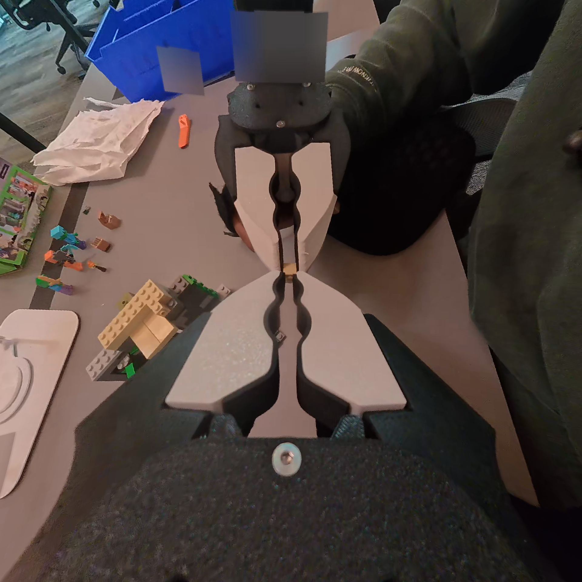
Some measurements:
Weighing the surface at (390, 20) against the surface at (190, 356) for camera distance, the nearer is the surface at (190, 356).
Weighing the surface at (511, 40) against the surface at (255, 105) for camera distance, the nearer is the surface at (255, 105).
Weighing the surface at (192, 444) against the surface at (32, 266) for camera distance, the nearer is the surface at (192, 444).
